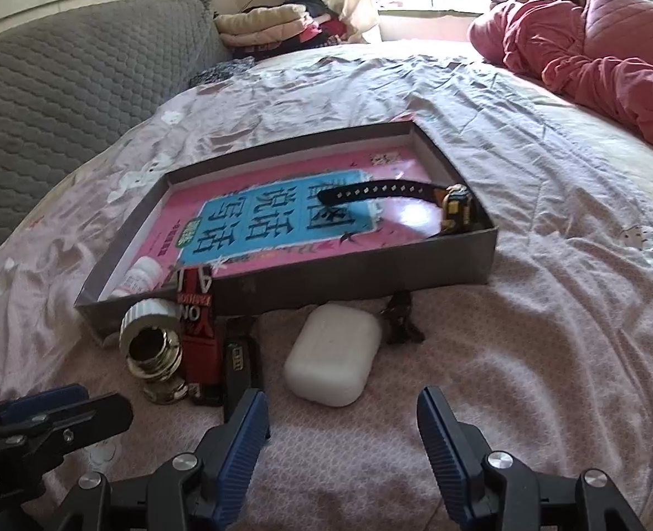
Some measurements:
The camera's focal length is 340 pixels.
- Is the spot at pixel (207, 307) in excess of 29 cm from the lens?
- no
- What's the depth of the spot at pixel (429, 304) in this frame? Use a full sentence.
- Along the camera's viewing axis, the spot at pixel (429, 304) is 19.5 cm out.
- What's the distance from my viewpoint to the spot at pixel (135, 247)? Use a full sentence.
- Along the camera's viewing axis, the spot at pixel (135, 247) is 30.6 cm out.
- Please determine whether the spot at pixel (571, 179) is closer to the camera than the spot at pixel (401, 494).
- no
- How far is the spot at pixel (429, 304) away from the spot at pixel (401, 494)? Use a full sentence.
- The actual distance between the spot at pixel (429, 304) and the spot at pixel (401, 494) is close to 11.2 cm.
